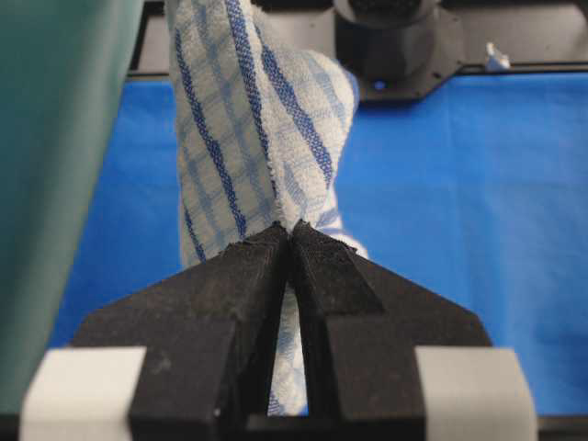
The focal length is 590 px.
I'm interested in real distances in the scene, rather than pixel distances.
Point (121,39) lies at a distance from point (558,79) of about 54.1 centimetres.
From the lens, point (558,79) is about 70.7 centimetres away.
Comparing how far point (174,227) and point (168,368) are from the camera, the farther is point (174,227).
